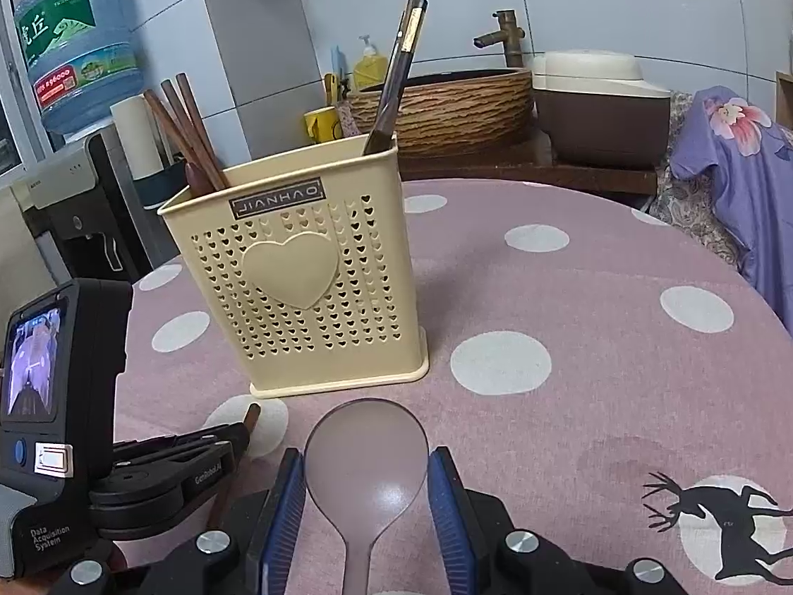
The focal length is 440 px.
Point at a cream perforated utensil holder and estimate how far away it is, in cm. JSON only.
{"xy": [296, 258], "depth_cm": 24.3}
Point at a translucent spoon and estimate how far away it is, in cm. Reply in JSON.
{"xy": [367, 453], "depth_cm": 12.7}
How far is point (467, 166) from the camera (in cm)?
67.1
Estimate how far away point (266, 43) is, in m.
0.842
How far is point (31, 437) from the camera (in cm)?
13.0
